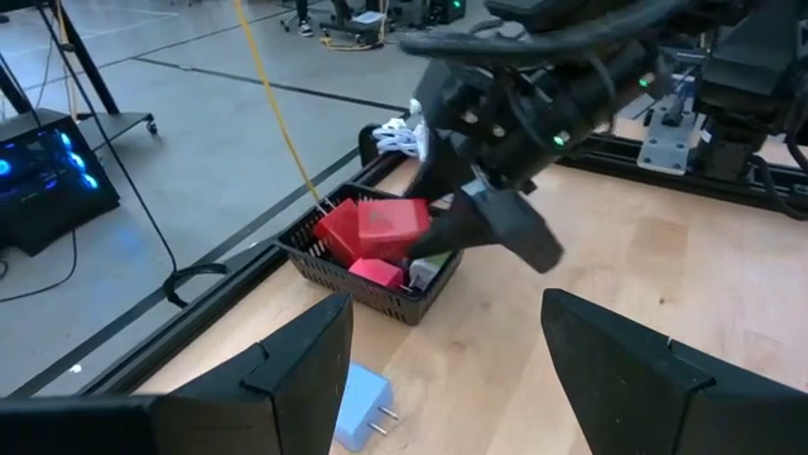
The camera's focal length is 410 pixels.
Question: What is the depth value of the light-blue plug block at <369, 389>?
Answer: Approximately 277 millimetres

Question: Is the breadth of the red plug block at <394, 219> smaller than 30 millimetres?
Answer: No

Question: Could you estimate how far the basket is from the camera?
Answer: Approximately 328 millimetres

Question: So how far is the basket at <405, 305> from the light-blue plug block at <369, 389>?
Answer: Approximately 74 millimetres

